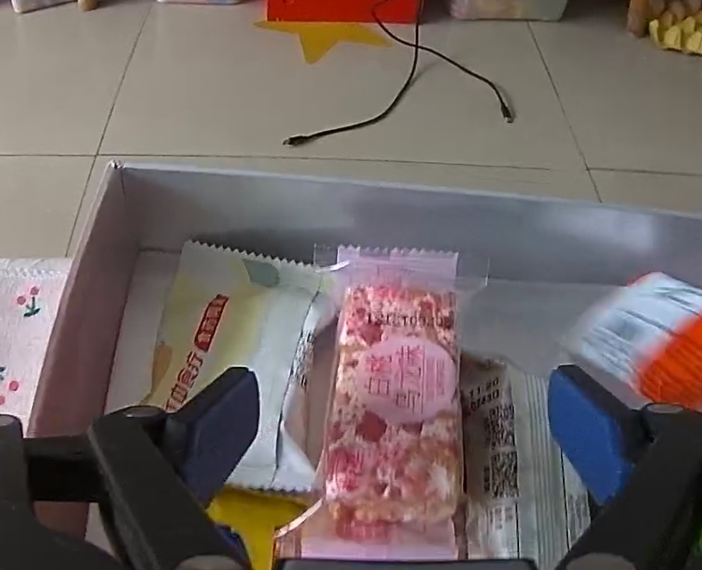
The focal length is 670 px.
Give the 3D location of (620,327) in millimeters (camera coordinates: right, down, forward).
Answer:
(86, 15, 201)

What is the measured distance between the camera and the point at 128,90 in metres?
0.797

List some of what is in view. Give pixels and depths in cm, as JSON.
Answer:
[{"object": "pink box", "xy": [113, 189], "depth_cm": 20.3}, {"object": "tiled floor", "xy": [490, 120], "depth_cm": 81.3}, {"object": "pink rice-cake packet", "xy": [399, 403], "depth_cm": 17.9}]

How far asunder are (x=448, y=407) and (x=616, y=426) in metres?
0.081

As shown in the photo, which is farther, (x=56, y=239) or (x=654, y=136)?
(x=654, y=136)

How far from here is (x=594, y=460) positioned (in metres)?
0.109

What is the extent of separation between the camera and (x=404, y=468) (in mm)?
167

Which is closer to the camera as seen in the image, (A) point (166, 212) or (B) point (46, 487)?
(B) point (46, 487)

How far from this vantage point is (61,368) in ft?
0.553

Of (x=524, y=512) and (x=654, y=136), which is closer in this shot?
(x=524, y=512)

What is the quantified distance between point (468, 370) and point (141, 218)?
12.0cm

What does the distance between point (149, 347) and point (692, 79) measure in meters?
0.991

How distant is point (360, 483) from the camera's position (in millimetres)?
165

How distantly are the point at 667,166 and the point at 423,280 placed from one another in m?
0.714

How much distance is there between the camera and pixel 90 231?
189 millimetres

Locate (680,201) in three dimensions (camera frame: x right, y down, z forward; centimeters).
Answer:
(41.6, -10.0, 76.5)

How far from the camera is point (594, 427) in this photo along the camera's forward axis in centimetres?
10.9

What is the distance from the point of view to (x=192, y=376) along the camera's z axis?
19.6 cm
